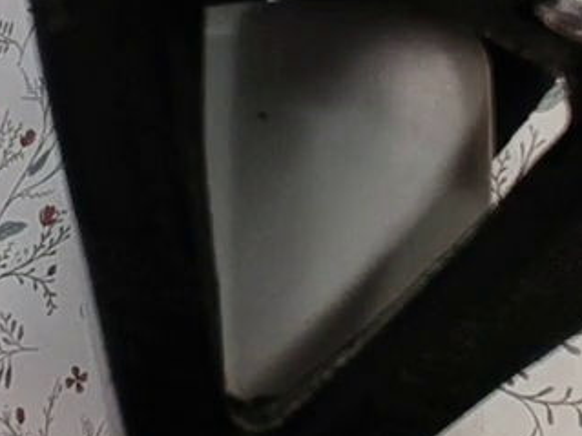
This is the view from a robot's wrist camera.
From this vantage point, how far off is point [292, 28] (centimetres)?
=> 6.7 centimetres
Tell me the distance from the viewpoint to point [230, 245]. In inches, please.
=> 2.7 inches
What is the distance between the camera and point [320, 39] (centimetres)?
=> 6.7 centimetres
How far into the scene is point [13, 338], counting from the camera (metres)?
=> 0.293 metres
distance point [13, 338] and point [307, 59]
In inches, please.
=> 11.0 inches
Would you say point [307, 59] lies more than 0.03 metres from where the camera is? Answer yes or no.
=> Yes
